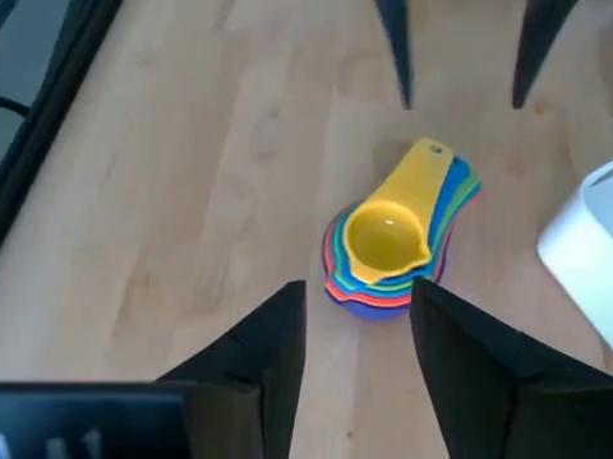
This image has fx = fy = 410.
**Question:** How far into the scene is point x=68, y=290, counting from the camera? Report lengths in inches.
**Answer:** It's roughly 13.3 inches from the lens.

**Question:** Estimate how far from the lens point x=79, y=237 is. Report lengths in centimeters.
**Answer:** 35.6 centimeters or so.

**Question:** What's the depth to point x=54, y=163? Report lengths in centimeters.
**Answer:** 38.9 centimeters from the camera.

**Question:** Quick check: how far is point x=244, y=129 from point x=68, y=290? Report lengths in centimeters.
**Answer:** I get 20.7 centimeters.

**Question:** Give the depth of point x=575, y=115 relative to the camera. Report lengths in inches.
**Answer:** Roughly 15.9 inches.

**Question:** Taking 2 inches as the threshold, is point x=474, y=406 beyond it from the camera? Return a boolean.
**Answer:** True

